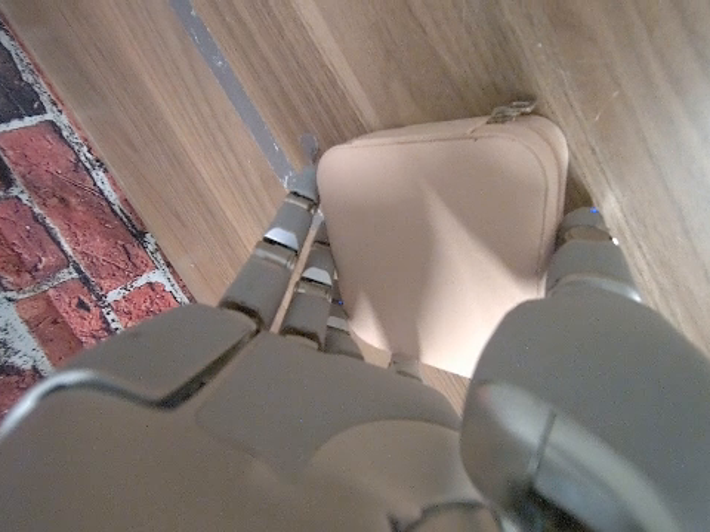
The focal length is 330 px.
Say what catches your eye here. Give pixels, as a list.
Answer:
- box (441, 244)

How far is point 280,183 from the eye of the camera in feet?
0.788

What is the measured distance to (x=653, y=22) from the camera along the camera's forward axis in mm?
102

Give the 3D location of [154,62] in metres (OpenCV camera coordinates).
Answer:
(-0.151, -0.143, 0.268)

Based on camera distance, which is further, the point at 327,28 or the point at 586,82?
the point at 327,28

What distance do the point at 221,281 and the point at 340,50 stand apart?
0.843 feet

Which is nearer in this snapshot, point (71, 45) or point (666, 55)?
point (666, 55)

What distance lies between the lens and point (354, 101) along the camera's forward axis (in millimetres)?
178

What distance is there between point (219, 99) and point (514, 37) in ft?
0.641

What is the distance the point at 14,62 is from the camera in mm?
392

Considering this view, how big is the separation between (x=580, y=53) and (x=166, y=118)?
11.74 inches

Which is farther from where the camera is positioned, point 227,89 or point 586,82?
point 227,89

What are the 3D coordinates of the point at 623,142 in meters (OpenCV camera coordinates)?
(0.101, -0.043, 0.117)

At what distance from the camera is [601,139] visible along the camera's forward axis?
12.1cm

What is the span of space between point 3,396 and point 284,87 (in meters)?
0.356

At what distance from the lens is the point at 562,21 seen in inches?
4.54

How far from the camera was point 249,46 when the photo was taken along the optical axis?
8.14 inches

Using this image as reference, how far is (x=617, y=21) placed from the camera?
0.351 feet
